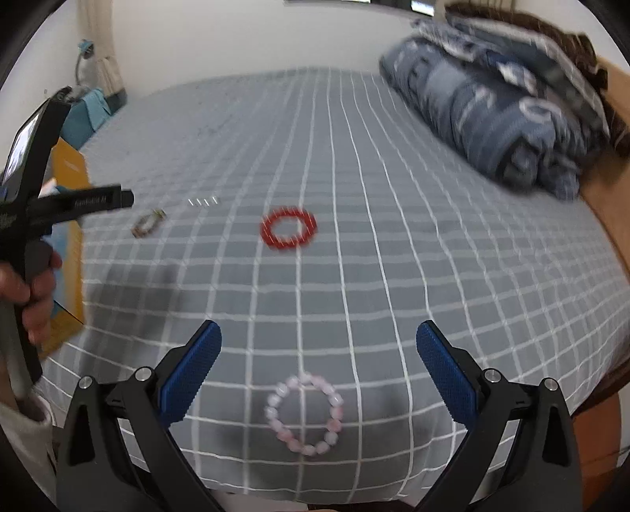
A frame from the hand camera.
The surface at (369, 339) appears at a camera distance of 0.230m.
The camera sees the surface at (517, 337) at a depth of 0.213m.
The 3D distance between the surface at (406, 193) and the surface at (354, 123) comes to 0.367m.
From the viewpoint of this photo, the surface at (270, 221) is 0.324m away.
